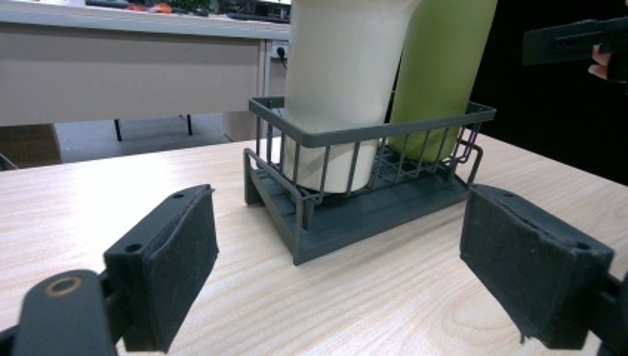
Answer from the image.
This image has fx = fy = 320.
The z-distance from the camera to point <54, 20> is 106.9 cm.
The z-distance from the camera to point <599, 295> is 6.6 cm.
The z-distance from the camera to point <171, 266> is 7.2 cm.
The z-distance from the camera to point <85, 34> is 115.7 cm.
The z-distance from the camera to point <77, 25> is 111.0 cm.
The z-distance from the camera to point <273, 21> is 177.4 cm.
